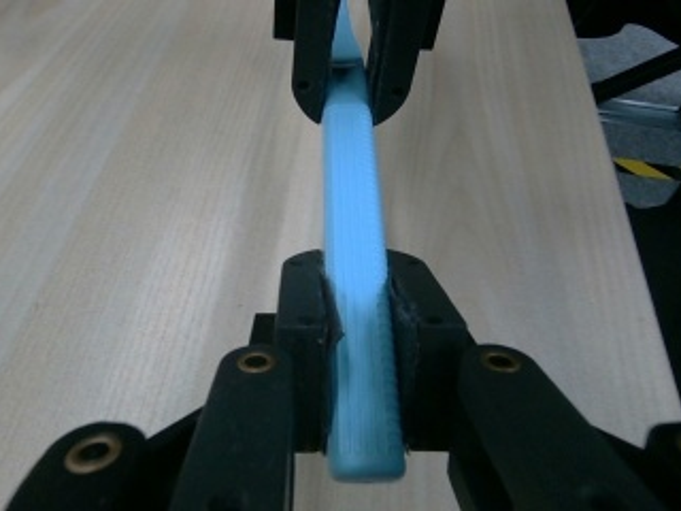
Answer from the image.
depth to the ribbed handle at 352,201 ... 3.8 in.
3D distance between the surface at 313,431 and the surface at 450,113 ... 6.2 in.
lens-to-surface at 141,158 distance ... 6.4 in.
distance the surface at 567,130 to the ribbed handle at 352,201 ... 5.7 in.
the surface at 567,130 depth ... 7.9 in.
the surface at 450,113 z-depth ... 7.7 in.
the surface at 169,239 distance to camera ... 5.7 in.
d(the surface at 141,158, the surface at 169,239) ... 1.5 in.
